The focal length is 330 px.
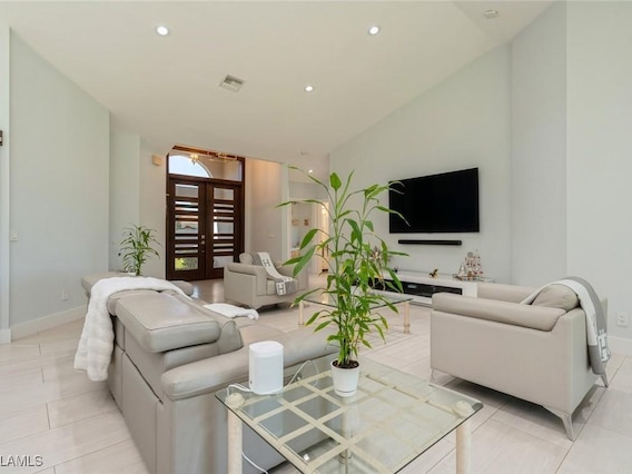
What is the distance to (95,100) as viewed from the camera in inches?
172

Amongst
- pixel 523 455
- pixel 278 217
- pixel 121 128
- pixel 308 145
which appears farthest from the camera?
pixel 278 217

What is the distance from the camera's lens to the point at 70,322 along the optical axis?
3.99m

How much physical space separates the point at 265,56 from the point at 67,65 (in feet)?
7.29

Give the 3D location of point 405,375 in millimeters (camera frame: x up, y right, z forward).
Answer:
(-630, 409, 1485)

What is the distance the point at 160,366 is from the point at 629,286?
372cm

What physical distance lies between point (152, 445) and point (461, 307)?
5.93 ft

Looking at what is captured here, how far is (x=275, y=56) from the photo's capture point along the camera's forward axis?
12.7ft

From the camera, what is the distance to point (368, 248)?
120 cm

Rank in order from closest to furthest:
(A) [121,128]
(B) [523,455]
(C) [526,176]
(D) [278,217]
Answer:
1. (B) [523,455]
2. (C) [526,176]
3. (A) [121,128]
4. (D) [278,217]

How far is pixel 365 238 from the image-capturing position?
5724 mm

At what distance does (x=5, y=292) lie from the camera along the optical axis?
3.25 m

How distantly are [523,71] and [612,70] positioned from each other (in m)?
0.96

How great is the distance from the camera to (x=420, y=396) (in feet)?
4.27

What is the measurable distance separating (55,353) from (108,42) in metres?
3.07

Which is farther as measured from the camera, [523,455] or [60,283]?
[60,283]

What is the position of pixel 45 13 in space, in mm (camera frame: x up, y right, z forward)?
(2073, -2515, 3092)

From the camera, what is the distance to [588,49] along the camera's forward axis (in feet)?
9.96

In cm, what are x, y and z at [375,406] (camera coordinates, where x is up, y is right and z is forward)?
(-63, 22, 122)

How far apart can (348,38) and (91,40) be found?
8.88ft

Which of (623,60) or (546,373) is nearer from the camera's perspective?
(546,373)

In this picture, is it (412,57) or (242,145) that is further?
(242,145)

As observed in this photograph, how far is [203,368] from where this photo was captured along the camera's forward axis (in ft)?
3.99
